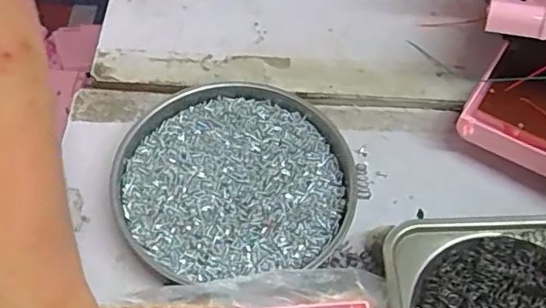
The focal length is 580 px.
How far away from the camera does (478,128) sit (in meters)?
0.35

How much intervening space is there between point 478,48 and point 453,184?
114 millimetres

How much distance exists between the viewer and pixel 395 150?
0.38 metres

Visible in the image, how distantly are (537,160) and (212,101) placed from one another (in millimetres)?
201

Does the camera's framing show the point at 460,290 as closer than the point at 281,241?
Yes

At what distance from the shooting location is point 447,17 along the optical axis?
43.8cm

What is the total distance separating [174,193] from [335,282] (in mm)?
109

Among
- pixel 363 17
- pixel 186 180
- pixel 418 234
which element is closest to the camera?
pixel 418 234

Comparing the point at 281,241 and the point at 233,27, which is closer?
the point at 281,241

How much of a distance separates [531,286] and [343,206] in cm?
10.7

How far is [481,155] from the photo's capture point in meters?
0.38

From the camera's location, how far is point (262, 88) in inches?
14.55

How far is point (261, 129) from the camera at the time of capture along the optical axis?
363 mm

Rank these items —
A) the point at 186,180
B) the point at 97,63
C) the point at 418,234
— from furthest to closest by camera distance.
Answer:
the point at 97,63 → the point at 186,180 → the point at 418,234

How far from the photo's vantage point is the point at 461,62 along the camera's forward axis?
0.41 m

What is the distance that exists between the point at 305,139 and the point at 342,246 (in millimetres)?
71

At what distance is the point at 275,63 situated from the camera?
0.40 metres

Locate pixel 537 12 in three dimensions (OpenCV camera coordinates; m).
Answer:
(0.153, -0.082, 0.334)

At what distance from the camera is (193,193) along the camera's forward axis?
33.7cm

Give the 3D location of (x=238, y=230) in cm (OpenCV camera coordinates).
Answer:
(-2.0, 4.4, 33.3)

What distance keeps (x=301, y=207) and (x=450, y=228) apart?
8.3 cm

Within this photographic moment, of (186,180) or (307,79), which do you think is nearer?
(186,180)

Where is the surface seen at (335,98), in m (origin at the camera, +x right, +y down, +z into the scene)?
(0.043, -0.038, 0.390)
